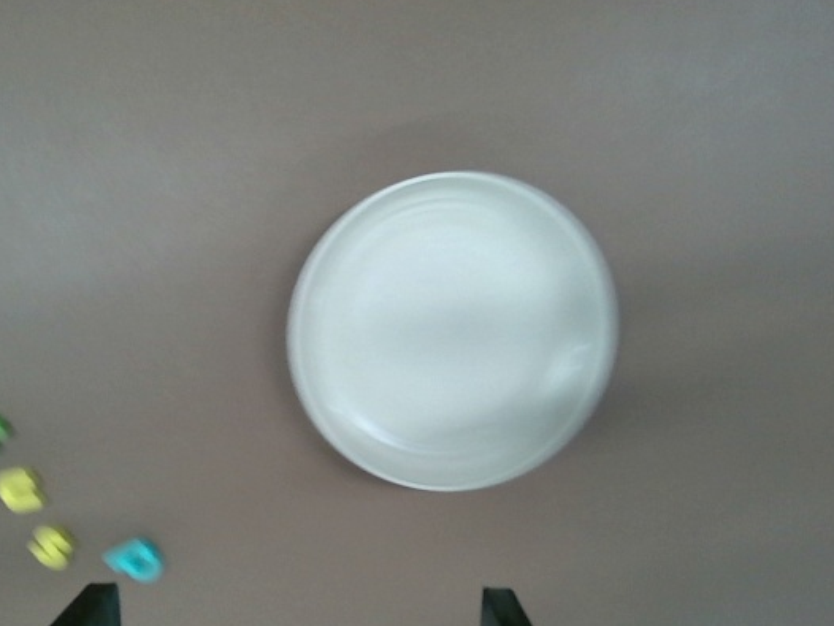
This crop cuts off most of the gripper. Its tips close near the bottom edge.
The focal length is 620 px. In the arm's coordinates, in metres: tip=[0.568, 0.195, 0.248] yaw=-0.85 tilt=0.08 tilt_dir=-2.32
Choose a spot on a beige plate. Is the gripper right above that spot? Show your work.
Beige plate: pixel (452, 328)
Going straight down, the gripper lands at: (322, 402)
Gap right in the picture ~ 0.084 m
Gap up in the picture ~ 0.044 m
Picture right, in the arm's axes = (cos(yaw), sin(yaw)) = (cos(-0.85), sin(-0.85)) = (0.660, -0.751)
Picture up, in the arm's axes = (-sin(yaw), cos(yaw)) = (0.751, 0.660)
Move = gap right * picture right + gap up * picture up = 0.084 * (0.660, -0.751) + 0.044 * (0.751, 0.660) = (0.088, -0.034) m
Goal = tip + move = (0.568, 0.195) + (0.088, -0.034) = (0.656, 0.161) m
Distance to move = sqrt(0.088**2 + (-0.034)**2) = 0.094 m
Lined up (within 0.02 m)? 0.094 >= 0.02, so no
